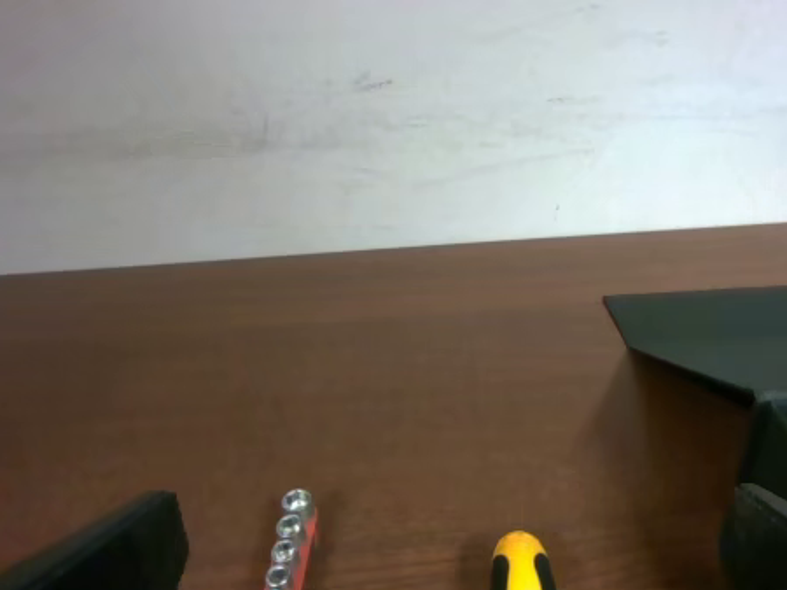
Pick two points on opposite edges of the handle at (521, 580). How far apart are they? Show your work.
True size: about 2.6 cm
Edges: (492, 580), (553, 580)
Apparent size = 553 - 492 = 61 px
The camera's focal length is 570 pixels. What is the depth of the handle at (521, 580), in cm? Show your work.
Depth = focal length * true size / apparent size = 570 * 2.6 / 61 = 24.3 cm
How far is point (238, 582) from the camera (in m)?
0.274
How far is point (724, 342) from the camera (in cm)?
43.3
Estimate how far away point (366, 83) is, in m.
0.528
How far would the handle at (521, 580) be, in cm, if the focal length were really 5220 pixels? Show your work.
Depth = focal length * true size / apparent size = 5220 * 2.6 / 61 = 222.5 cm
